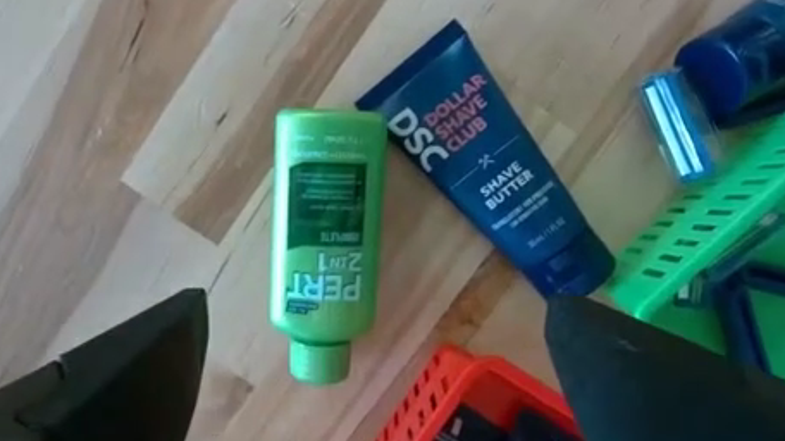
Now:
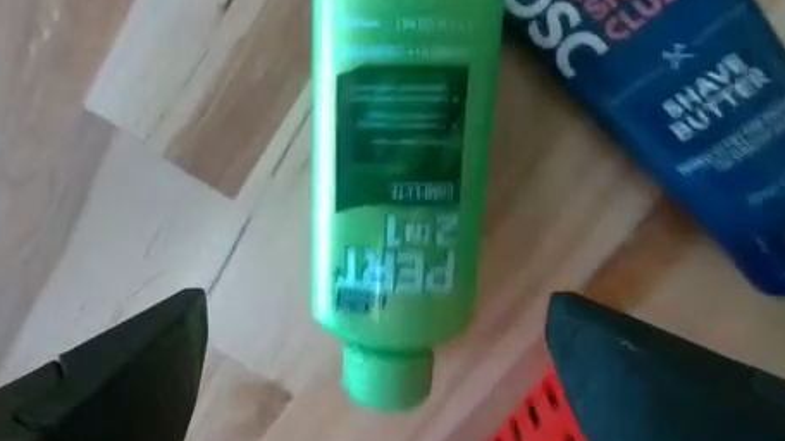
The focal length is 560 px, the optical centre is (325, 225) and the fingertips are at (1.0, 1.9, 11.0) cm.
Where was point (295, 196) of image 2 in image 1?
[260, 241]
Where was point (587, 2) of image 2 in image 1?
[437, 129]
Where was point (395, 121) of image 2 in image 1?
[324, 194]
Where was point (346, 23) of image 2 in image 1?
[295, 137]
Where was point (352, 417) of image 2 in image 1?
[297, 397]
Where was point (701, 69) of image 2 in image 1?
[499, 169]
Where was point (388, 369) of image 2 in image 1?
[320, 354]
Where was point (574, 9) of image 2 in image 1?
[429, 132]
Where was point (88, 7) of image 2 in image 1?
[130, 118]
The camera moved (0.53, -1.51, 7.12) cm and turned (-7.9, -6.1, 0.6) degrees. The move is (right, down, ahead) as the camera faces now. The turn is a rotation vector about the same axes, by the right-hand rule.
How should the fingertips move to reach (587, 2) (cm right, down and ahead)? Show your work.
In image 1: (437, 129)
Lens distortion: small
Corrected for the turn = (437, 129) rotated by (7.9, 6.1, -0.6) degrees = (504, 41)
Parallax in x = 504 - 587 = -83 px
Pixels from centre = 504 - 325 = 179 px
Depth = (focal length × move right - pixels from centre × move ahead) / parallax = (560 × 0.53 - 179 × 7.12) / (-83) = (296.8 - 1274.48) / (-83) = -977.68 / (-83) = 11.8 cm
Right of the camera = (x - centre x) × depth / focal length = (587 - 325) × 11.8 / 560 = 5.5 cm
Down from the camera = (y - centre y) × depth / focal length = (2 - 225) × 11.8 / 560 = -4.7 cm
Offset = (right, down, depth) - fingertips = (5.5, -4.7, 11.8) - (1.0, 1.9, 11.0) = (4.5, -6.6, 0.8) cm
Is that point where the fingertips would close? no
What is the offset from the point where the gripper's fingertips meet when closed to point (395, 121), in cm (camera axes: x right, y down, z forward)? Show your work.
In image 1: (324, 194)
Lens distortion: small
Corrected for the turn = (324, 194) rotated by (7.9, 6.1, -0.6) degrees = (384, 115)
Parallax in x = 384 - 395 = -11 px
Pixels from centre = 384 - 325 = 59 px
Depth = (focal length × move right - pixels from centre × move ahead) / parallax = (560 × 0.53 - 59 × 7.12) / (-11) = (296.8 - 420.08) / (-11) = -123.28 / (-11) = 11.2 cm
Right of the camera = (x - centre x) × depth / focal length = (395 - 325) × 11.2 / 560 = 1.4 cm
Down from the camera = (y - centre y) × depth / focal length = (121 - 225) × 11.2 / 560 = -2.1 cm
Offset = (right, down, depth) - fingertips = (1.4, -2.1, 11.2) - (1.0, 1.9, 11.0) = (0.4, -4.0, 0.2) cm
Is that point where the fingertips would close? no
